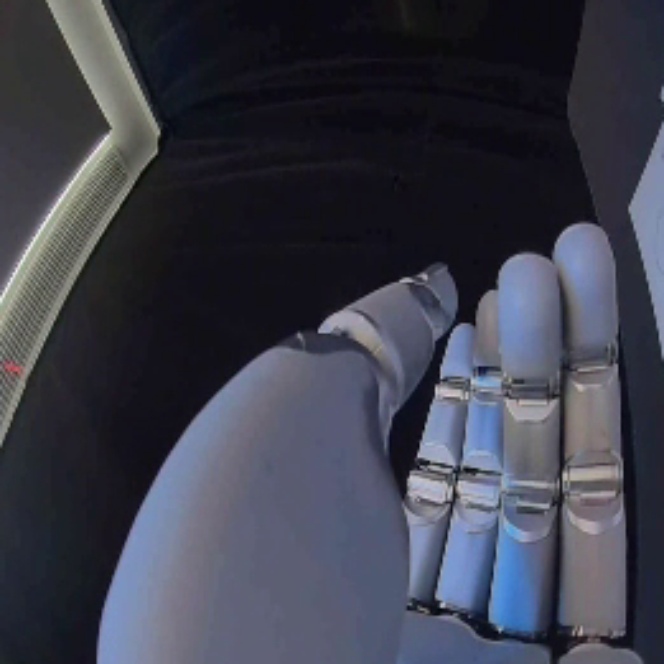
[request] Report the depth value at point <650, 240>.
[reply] 236mm.
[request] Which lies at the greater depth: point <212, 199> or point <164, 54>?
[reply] Point <164, 54>.
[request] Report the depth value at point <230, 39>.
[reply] 1281mm.
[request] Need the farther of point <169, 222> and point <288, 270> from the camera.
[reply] Point <169, 222>.
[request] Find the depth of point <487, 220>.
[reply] 809mm.
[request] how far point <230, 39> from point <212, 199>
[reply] 653mm.
